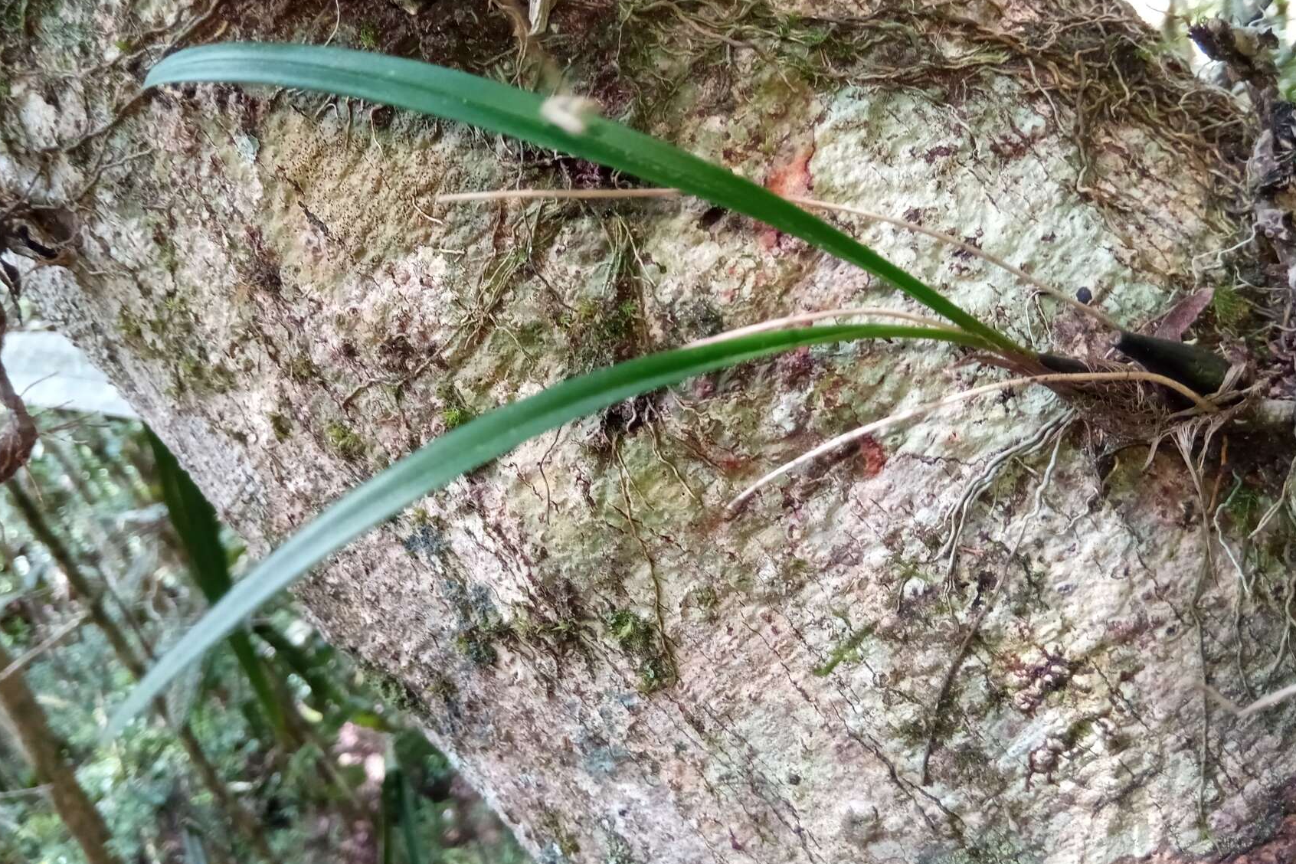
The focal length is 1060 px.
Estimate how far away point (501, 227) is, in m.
0.282
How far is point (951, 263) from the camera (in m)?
0.269
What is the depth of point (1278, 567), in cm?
26.0
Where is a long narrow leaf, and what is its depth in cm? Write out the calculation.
Position in the image: (463, 462)
Edges: (106, 731), (972, 336)
Size in the image = √((972 − 106)² + (731 − 336)²) = 952 px
Actual size ≈ 17.0 cm
Distance = focal length × actual size / size in the image = 1060 × 17.0 / 952 = 18.9 cm
